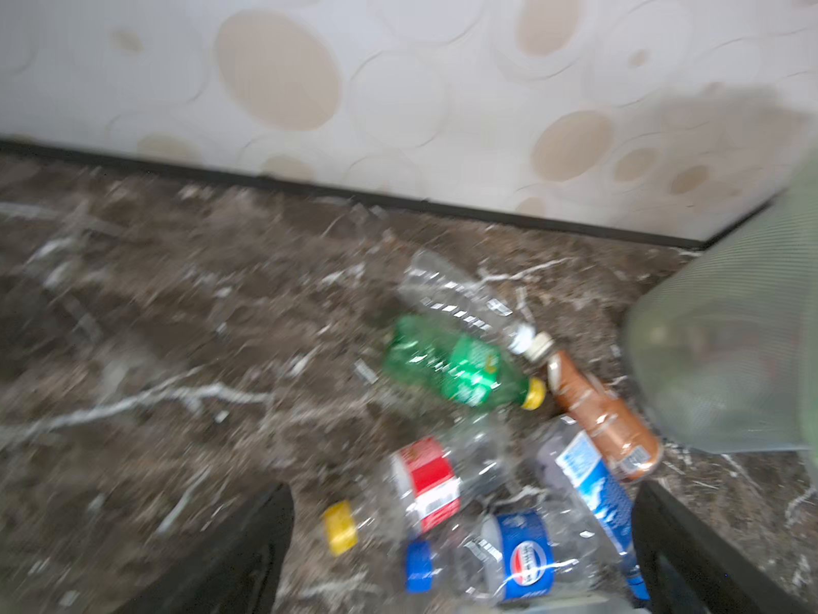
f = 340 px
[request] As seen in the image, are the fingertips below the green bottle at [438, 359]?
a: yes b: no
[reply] a
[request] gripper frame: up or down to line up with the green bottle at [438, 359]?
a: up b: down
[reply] b
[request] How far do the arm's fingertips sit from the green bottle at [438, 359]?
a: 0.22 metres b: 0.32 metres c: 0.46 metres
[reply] a
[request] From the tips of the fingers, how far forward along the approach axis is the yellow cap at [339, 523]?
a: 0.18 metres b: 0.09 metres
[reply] b
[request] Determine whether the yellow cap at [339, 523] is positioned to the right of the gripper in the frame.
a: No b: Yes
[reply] a
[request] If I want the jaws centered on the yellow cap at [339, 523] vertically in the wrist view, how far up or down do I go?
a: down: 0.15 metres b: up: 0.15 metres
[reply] a
